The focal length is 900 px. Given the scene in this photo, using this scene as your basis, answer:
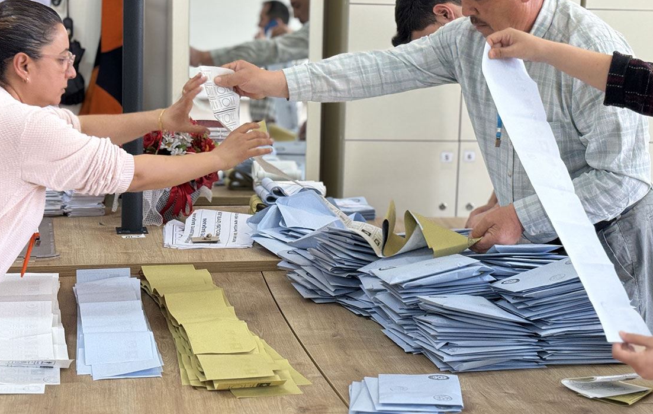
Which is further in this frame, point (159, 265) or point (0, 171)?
point (159, 265)

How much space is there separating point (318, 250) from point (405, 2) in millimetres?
1299

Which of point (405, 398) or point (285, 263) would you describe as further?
point (285, 263)

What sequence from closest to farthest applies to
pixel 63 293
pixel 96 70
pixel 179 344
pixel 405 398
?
pixel 405 398 → pixel 179 344 → pixel 63 293 → pixel 96 70

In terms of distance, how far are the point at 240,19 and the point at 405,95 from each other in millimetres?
807

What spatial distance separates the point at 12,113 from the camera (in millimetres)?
1833

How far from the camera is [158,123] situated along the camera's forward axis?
2496 millimetres

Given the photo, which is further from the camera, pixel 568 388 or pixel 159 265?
pixel 159 265

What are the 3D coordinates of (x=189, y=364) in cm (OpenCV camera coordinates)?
(-26, 30, 170)

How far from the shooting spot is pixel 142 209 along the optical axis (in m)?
2.83

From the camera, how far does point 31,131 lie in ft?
5.98

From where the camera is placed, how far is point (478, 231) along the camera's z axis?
81.6 inches

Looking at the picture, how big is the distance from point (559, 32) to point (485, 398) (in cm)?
107

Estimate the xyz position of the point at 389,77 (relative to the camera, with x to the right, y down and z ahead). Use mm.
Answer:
(177, -361, 2519)

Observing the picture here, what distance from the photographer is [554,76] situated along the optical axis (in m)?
2.21

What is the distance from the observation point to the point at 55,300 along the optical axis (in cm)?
201

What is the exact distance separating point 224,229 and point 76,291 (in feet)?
2.60

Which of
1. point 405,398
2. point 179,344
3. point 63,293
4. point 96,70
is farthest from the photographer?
point 96,70

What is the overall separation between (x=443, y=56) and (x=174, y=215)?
3.40ft

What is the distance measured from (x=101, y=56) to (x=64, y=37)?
5.88 ft

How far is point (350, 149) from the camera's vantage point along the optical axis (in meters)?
3.89

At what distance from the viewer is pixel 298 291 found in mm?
2271

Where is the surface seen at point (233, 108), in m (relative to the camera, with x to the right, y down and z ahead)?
(-0.24, -0.25, 2.34)
